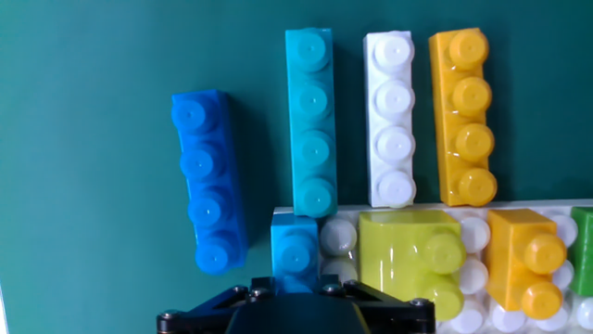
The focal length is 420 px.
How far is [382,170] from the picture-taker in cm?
30.4

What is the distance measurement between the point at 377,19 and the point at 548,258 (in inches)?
7.95

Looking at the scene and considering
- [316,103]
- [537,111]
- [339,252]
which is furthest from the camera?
[537,111]

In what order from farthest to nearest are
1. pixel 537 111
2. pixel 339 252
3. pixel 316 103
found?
pixel 537 111 → pixel 339 252 → pixel 316 103

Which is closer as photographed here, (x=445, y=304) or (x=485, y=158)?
(x=445, y=304)

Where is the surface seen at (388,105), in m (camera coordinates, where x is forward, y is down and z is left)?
(0.283, -0.046, -0.060)

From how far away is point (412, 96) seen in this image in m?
0.281

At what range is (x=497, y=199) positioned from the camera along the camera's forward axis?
0.338 meters

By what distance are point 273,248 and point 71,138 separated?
0.615ft

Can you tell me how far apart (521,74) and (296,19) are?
0.177 m

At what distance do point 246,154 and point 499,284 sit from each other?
0.207 m

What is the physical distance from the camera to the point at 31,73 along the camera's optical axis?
321mm

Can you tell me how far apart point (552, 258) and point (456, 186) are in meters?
0.077

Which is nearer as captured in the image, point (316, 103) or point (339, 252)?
point (316, 103)

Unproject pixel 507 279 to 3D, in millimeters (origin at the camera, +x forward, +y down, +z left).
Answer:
(285, 72, -140)

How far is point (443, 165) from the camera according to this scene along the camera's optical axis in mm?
318

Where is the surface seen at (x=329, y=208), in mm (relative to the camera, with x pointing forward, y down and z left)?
(276, 23, -19)

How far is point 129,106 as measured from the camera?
1.066 feet

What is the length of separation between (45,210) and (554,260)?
1.219 ft

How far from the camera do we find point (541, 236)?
0.268m

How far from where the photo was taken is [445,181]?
12.46 inches

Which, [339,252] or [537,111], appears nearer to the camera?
[339,252]

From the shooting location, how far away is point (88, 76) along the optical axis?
1.055 feet
